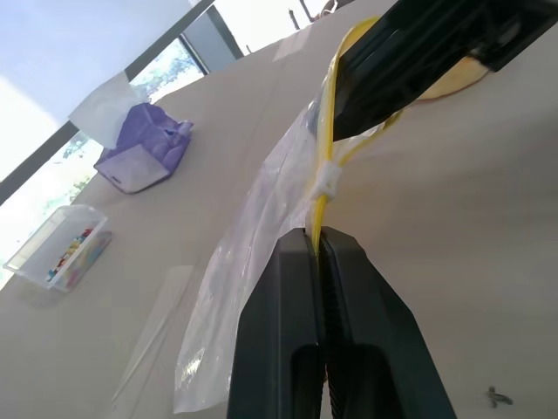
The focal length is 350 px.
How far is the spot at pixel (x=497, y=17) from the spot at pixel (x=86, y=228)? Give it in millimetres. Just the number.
461
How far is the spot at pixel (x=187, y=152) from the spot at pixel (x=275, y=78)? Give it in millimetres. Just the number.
162
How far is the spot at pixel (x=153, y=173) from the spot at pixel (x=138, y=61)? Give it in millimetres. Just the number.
589
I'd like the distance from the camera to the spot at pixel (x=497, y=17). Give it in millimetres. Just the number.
116
